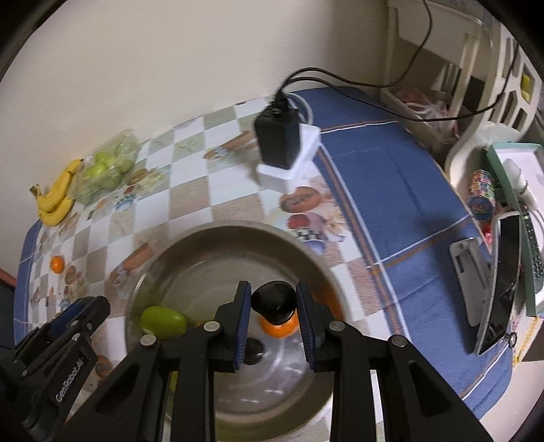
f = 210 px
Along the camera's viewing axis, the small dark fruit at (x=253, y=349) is 166 millimeters out.
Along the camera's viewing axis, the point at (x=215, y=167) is 301 millimeters out.
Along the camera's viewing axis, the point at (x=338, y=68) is 346 millimeters out.
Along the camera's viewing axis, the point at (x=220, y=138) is 331 millimeters out.
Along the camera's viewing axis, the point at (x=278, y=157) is 224 millimeters out.
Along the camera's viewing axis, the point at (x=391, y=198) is 237 millimeters out.
